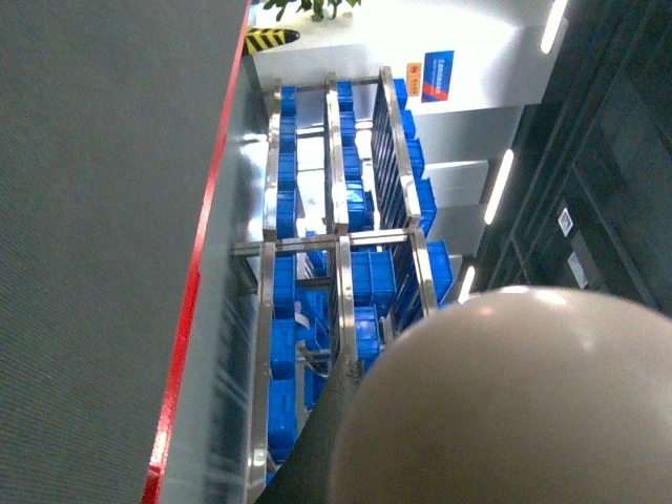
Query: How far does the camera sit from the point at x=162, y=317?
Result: 35.9cm
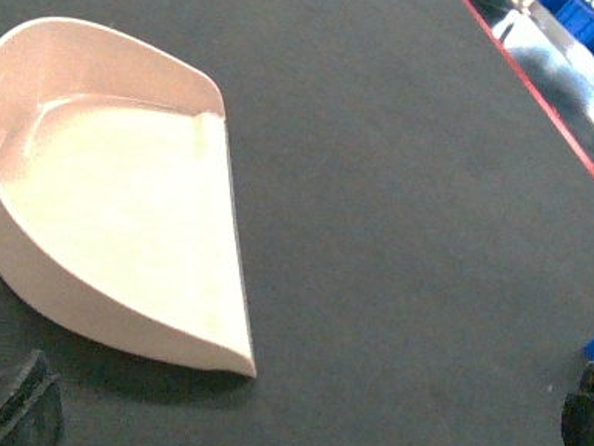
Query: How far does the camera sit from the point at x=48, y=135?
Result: 37.7cm
